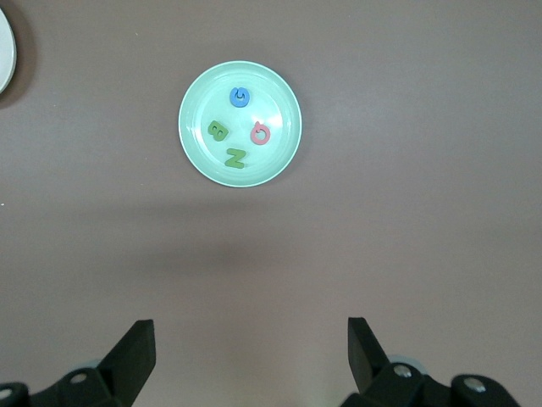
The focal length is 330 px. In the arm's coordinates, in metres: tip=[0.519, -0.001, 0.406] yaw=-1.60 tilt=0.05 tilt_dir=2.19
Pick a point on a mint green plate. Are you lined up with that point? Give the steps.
Mint green plate: pixel (273, 91)
Going straight down, the gripper lands at: (273, 205)
Error right in the image ≈ 0.005 m
Error up in the image ≈ 0.186 m
Image right, in the arm's axes = (cos(yaw), sin(yaw)) = (cos(-1.60), sin(-1.60)) = (-0.029, -1.000)
Image up, in the arm's axes = (-sin(yaw), cos(yaw)) = (1.000, -0.029)
Move = error right · image right + error up · image up = 0.005 · (-0.029, -1.000) + 0.186 · (1.000, -0.029) = (0.186, -0.010) m
New position = tip + move = (0.519, -0.001) + (0.186, -0.010) = (0.705, -0.011) m
Length of the move = √(0.186² + (-0.010)²) = 0.186 m
Lined up (within 0.02 m)? 0.186 ≥ 0.02, so no
